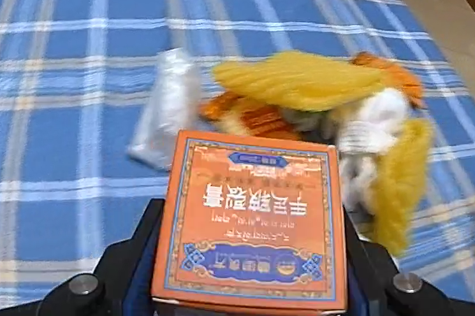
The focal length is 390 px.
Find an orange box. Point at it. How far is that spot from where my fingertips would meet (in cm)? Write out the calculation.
Where the fingertips would meet: at (250, 211), depth ≈ 13.1 cm
Orange box: at (250, 251), depth ≈ 8.6 cm
Ahead = object depth - fingertip depth = 8.6 - 13.1 = -4.5 cm
Right of the fingertips ≈ 0.0 cm
Down from the fingertips ≈ -0.2 cm
Distance = √(ahead² + right² + down²) = √((-4.5)² + 0.0² + (-0.2)²) = 4.5 cm
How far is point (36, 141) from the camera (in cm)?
21.1
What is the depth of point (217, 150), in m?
0.101
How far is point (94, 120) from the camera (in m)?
0.232
